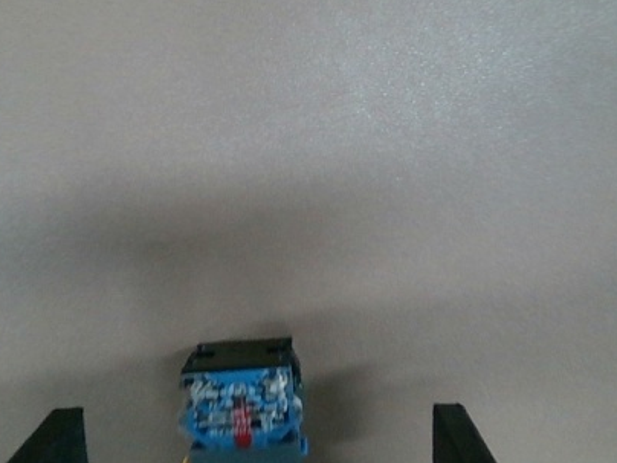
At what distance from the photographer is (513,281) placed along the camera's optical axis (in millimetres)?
195

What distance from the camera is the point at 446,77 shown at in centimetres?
18.6

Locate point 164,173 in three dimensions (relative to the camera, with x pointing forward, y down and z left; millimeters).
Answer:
(190, -19, 47)

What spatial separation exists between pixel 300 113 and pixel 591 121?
9.3cm

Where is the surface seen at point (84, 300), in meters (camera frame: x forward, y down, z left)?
(0.196, 0.023, 0.074)

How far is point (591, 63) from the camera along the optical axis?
185 mm

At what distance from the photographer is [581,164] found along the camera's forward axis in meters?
0.189

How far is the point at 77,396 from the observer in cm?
20.0

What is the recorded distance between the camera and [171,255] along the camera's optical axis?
0.636 ft

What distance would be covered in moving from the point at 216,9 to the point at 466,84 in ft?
0.272

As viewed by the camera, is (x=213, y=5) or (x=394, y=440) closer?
(x=213, y=5)

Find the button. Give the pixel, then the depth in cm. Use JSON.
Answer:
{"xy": [245, 443], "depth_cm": 17.4}

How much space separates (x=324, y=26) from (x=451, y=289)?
94mm

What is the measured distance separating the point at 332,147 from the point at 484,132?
49 millimetres

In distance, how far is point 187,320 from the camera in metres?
0.197

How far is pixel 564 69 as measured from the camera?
0.608ft
